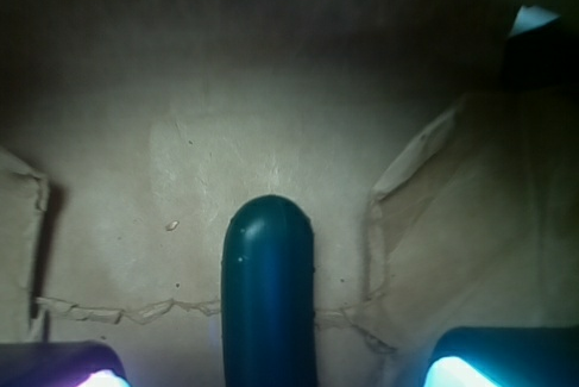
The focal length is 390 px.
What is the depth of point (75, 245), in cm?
12.2
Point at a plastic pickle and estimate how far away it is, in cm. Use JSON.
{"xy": [269, 332], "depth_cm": 10.1}
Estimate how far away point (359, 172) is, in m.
0.118
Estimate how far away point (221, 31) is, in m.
0.112
